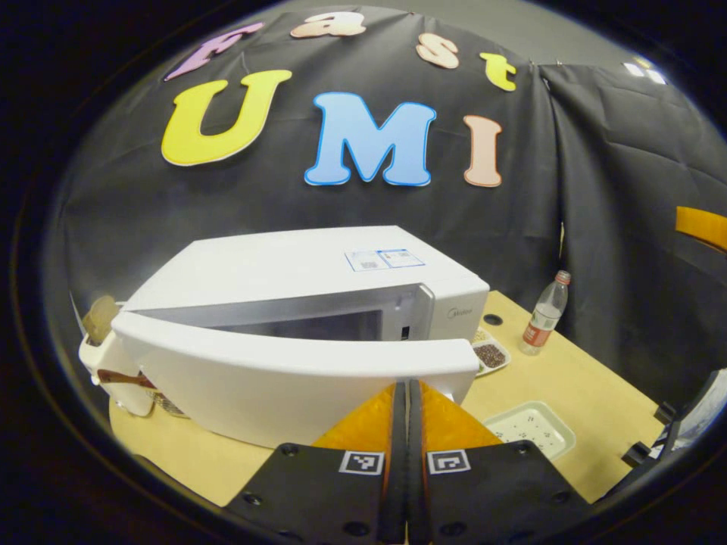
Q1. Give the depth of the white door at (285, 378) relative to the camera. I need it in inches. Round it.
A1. 5 inches

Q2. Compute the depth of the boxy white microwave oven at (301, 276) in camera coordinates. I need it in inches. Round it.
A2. 10 inches

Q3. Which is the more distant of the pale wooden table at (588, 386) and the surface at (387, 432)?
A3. The pale wooden table at (588, 386)

